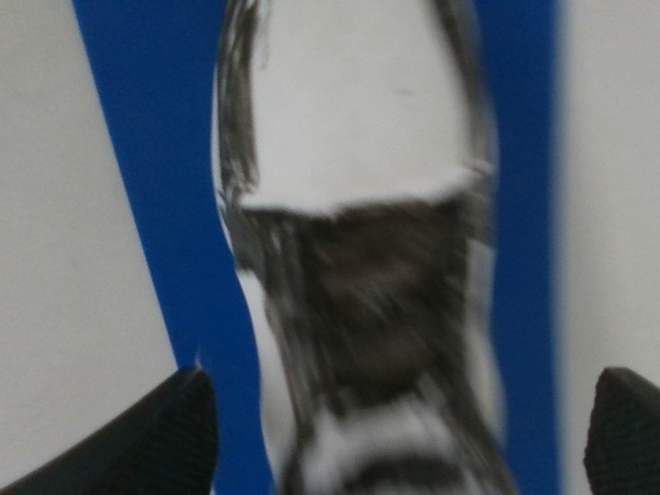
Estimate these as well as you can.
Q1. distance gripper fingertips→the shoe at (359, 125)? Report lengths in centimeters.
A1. 5.7 cm.

